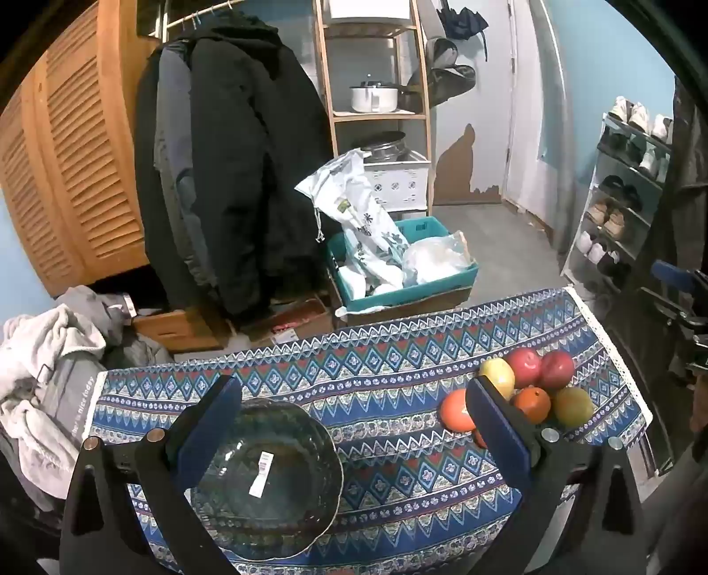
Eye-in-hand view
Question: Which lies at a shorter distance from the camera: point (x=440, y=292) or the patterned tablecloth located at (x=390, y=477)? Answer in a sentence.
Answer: The patterned tablecloth located at (x=390, y=477) is closer.

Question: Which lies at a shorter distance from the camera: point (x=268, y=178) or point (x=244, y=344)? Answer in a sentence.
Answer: Point (x=268, y=178) is closer.

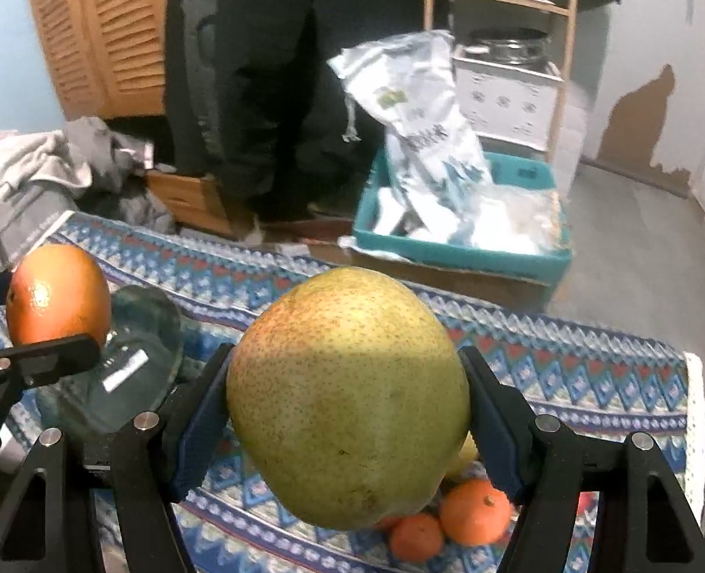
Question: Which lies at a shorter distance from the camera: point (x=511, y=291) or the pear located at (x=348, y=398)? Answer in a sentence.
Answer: The pear located at (x=348, y=398) is closer.

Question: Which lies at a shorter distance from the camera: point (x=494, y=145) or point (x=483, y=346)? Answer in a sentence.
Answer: Point (x=483, y=346) is closer.

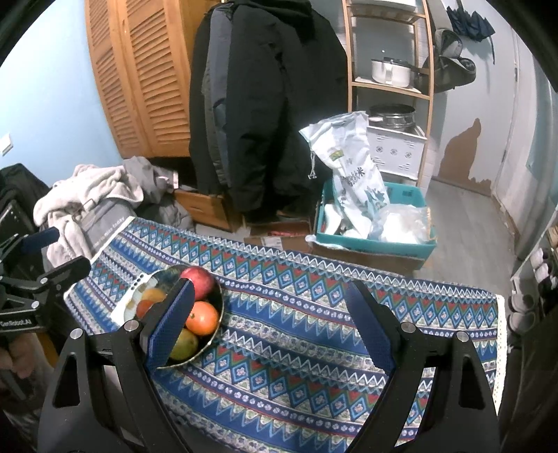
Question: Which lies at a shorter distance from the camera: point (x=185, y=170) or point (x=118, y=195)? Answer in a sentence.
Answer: Point (x=118, y=195) is closer.

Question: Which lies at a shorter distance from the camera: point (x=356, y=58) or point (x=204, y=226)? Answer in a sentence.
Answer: Point (x=356, y=58) is closer.

